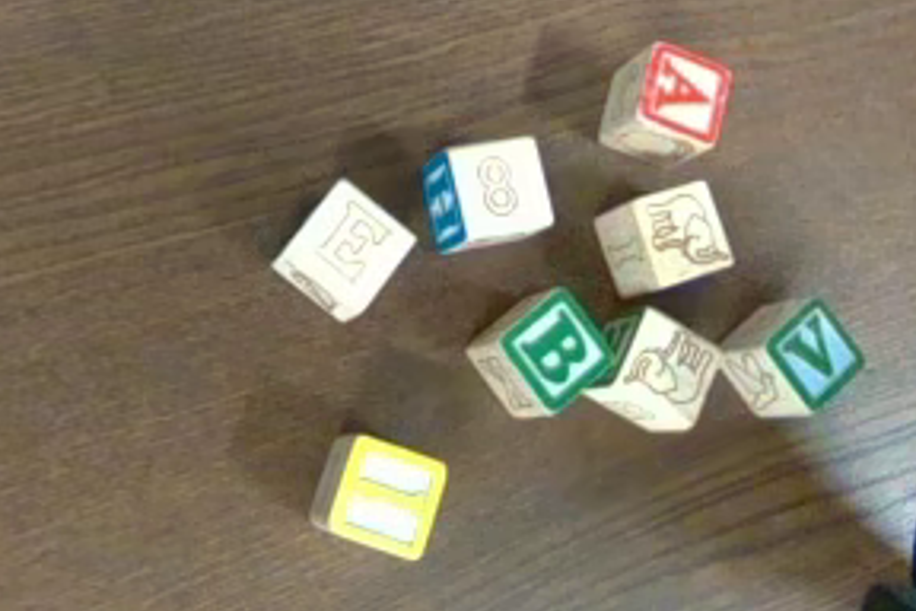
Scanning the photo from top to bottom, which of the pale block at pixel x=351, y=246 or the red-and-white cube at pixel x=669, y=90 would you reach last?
the pale block
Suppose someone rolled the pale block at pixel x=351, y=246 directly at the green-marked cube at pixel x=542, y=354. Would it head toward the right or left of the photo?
right
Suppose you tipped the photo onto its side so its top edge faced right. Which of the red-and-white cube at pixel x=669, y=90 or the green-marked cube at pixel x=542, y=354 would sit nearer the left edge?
the green-marked cube
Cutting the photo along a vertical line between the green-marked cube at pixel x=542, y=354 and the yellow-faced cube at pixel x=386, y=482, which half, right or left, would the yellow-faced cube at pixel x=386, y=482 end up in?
left
